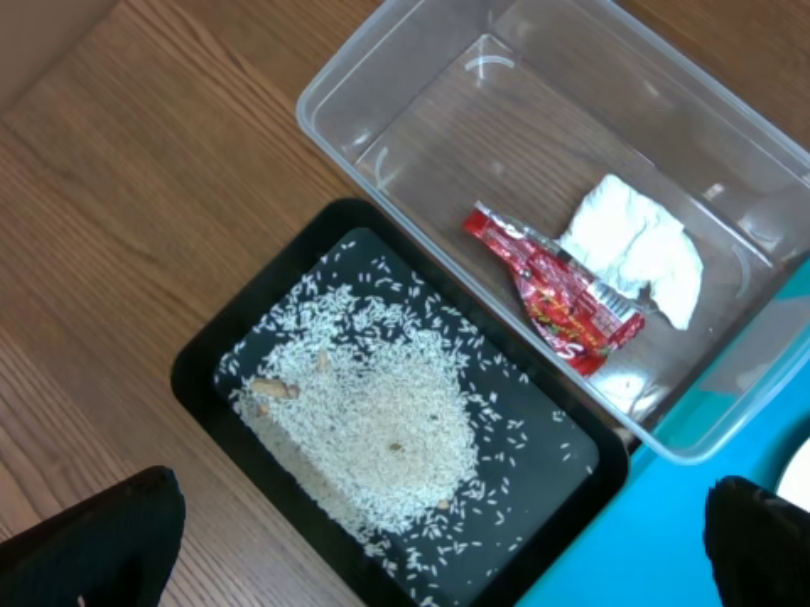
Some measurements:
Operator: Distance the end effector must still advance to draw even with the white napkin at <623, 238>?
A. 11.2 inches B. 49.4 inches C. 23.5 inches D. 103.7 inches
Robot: A
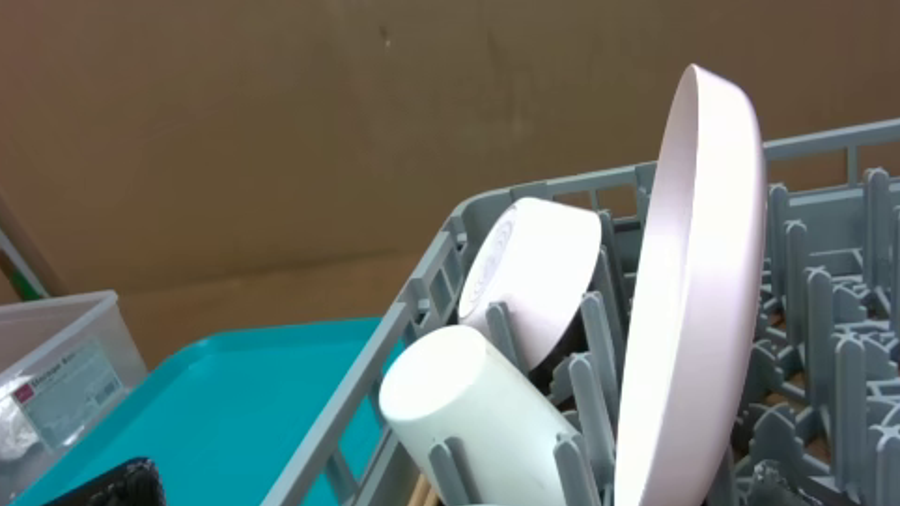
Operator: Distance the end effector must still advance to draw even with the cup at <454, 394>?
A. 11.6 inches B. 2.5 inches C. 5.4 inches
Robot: C
